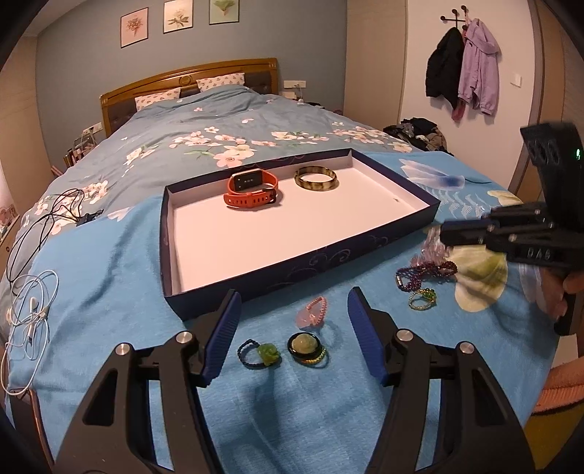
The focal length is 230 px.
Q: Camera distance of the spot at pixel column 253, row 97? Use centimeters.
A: 158 centimeters
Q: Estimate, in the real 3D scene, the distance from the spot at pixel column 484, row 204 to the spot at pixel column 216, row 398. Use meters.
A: 0.46 meters
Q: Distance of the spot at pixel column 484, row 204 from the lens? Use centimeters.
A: 29 centimeters
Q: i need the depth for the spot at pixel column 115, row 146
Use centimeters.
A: 85 centimeters
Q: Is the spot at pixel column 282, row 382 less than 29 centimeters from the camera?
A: Yes
